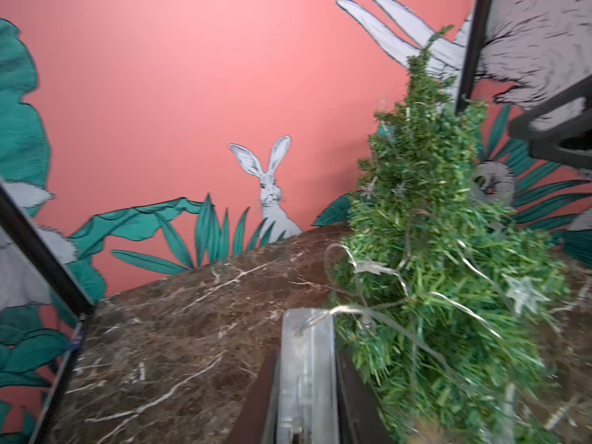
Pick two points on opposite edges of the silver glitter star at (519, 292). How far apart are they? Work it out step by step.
Physical span ≈ 3.4 cm
Endpoints: (504, 275), (536, 311)
Apparent span = √((536 - 504)² + (311 - 275)²) = 48 px
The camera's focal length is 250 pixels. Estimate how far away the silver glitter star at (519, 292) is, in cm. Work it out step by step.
Depth = focal length × physical span / apparent span = 250 × 3.4 / 48 = 17.7 cm
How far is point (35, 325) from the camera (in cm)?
51.6
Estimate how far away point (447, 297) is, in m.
0.180
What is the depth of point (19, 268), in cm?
51.7
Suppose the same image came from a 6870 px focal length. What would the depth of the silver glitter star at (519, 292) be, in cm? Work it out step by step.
Depth = focal length × physical span / apparent span = 6870 × 3.4 / 48 = 486.6 cm
